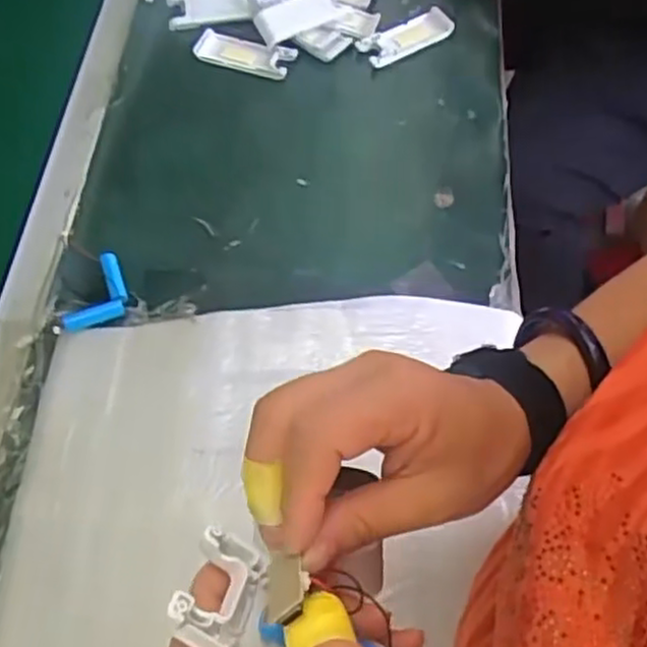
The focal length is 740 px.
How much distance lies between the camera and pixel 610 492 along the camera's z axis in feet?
0.818

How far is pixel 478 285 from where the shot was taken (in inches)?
25.43

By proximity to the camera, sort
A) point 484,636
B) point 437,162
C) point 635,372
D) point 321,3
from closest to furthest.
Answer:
point 635,372 → point 484,636 → point 437,162 → point 321,3

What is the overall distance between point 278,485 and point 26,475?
0.378 metres

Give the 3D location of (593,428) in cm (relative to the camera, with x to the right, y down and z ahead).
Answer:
(9.7, 3.8, 25.8)

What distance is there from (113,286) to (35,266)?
0.266 feet

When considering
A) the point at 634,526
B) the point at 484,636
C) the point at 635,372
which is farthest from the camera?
the point at 484,636

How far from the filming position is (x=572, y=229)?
956 millimetres

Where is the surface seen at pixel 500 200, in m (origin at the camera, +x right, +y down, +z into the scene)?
(0.165, -0.114, 0.680)

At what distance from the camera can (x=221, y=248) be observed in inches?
26.99

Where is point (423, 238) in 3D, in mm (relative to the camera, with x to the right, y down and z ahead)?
(92, -77, 672)

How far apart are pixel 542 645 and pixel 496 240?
18.47 inches

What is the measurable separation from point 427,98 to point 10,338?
1.509ft

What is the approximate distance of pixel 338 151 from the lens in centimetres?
73.7

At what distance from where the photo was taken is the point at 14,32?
1384mm

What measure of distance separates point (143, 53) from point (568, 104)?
20.50 inches

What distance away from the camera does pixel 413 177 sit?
0.720 m

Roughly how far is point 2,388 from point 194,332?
0.519ft

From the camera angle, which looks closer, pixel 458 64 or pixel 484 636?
pixel 484 636

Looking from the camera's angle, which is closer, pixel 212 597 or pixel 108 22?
pixel 212 597

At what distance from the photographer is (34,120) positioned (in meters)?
1.160

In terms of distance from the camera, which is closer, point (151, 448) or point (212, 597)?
point (212, 597)

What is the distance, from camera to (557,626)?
0.794 feet
